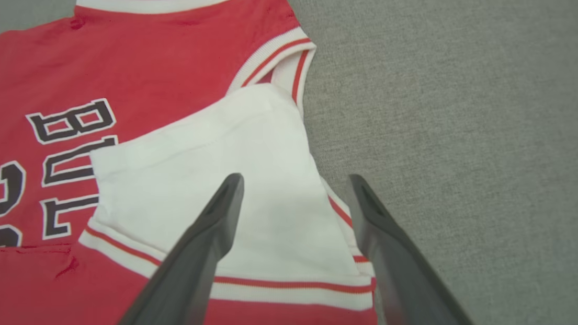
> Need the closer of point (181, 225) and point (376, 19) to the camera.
point (181, 225)
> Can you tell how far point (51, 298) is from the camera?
14.5 centimetres
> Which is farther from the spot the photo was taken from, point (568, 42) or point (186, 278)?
point (568, 42)
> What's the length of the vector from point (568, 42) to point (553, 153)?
8.8 centimetres
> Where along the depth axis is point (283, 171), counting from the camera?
14.1 centimetres
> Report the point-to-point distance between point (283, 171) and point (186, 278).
8.4 centimetres
